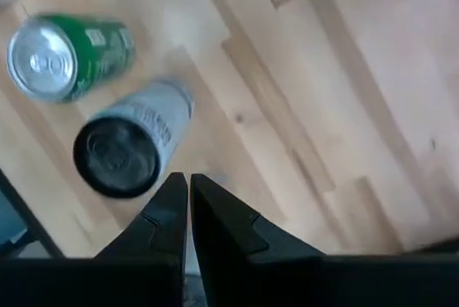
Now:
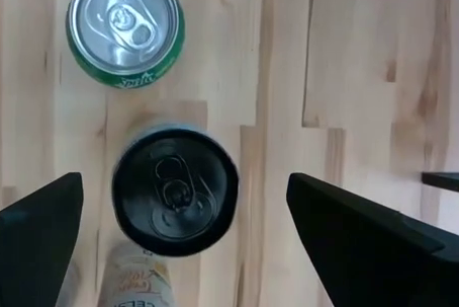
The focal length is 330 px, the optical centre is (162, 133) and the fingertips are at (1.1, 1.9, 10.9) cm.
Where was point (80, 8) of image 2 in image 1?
[16, 70]
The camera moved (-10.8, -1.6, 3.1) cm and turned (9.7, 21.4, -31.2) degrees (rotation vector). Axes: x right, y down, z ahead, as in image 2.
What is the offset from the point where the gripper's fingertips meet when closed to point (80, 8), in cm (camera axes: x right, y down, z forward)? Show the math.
In image 1: (16, 70)
Lens distortion: small
Corrected for the turn = (16, 70) rotated by (-9.7, -21.4, 31.2) degrees = (-95, -1)
Parallax in x = -95 − 80 = -175 px
Pixels from centre = -95 − 162 = -257 px
Depth = (focal length × move right − pixels from centre × move ahead) ÷ parallax = (330 × (-10.8) − (-257) × 3.1) ÷ (-175) = (-3564 − (-796.7)) ÷ (-175) = -2767.3 ÷ (-175) = 15.8 cm
Right of the camera = (x − centre x) × depth ÷ focal length = (80 − 162) × 15.8 ÷ 330 = -3.9 cm
Down from the camera = (y − centre y) × depth ÷ focal length = (8 − 133) × 15.8 ÷ 330 = -6.0 cm
Offset = (right, down, depth) − fingertips = (-3.9, -6.0, 15.8) − (1.1, 1.9, 10.9) = (-5.0, -7.9, 4.9) cm
Is that point where the fingertips would close? no
